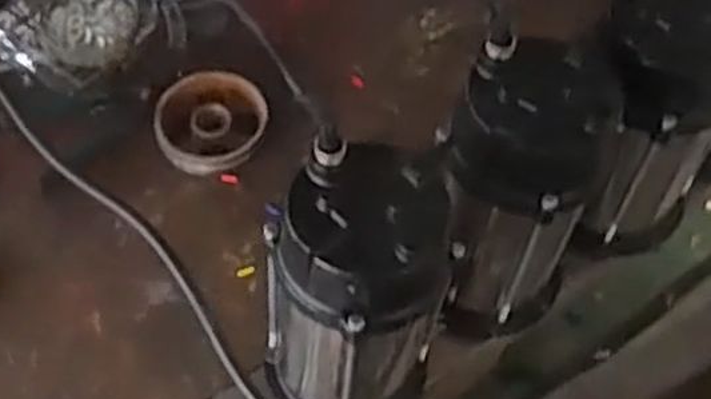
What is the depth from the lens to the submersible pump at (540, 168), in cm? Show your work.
Edges: (564, 42), (451, 335)
True size across the view ≈ 26.0 cm
Size in the image = sqrt((564 - 451)^2 + (335 - 42)^2) = 314 px
Focal length ≈ 870 px
Depth = focal length * true size / size in the image = 870 * 26.0 / 314 = 72.0 cm
